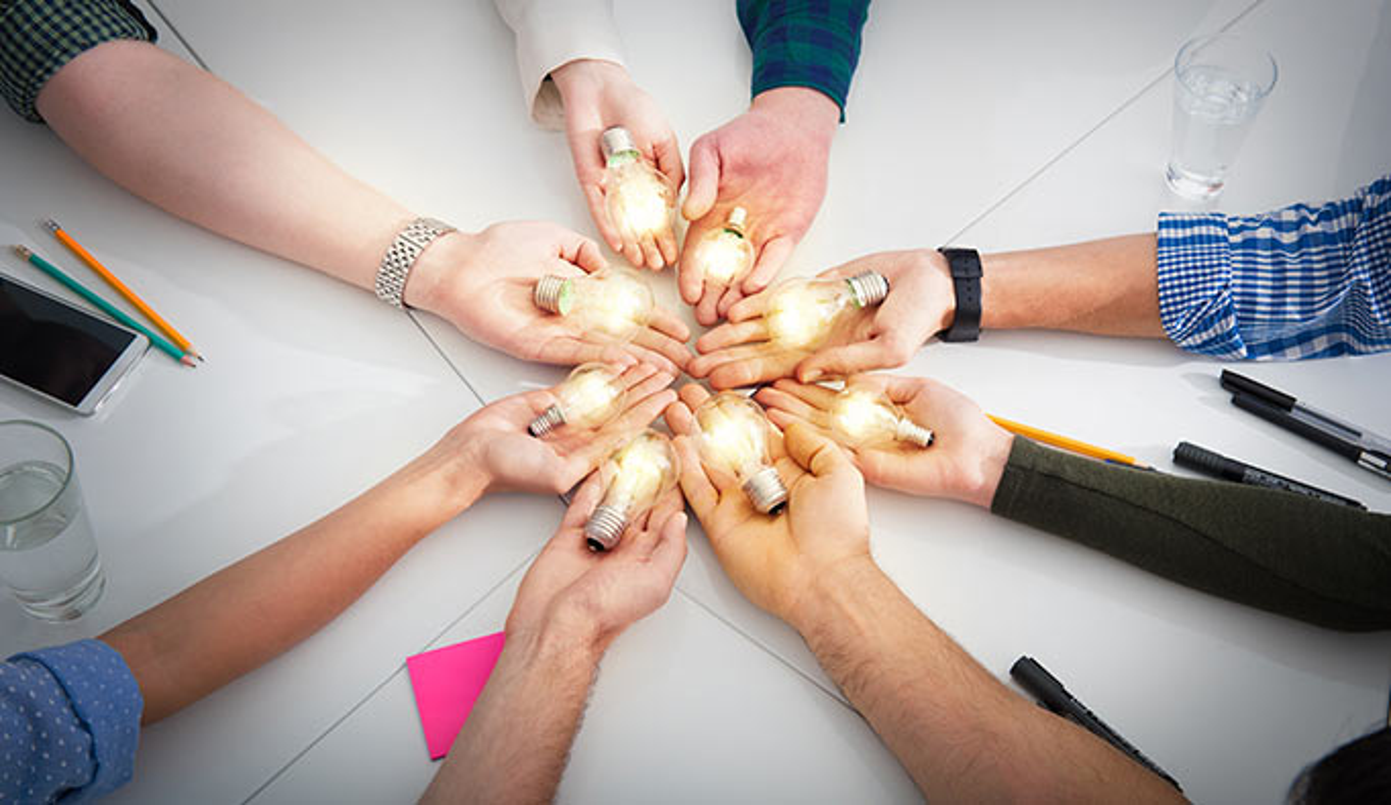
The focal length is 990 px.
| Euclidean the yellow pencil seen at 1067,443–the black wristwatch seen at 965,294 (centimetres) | 13.2 |
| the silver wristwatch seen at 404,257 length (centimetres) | 7.2 |
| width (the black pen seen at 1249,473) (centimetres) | 1.2 |
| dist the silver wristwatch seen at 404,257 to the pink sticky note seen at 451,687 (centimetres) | 31.8 |
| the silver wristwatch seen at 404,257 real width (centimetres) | 2.3 |
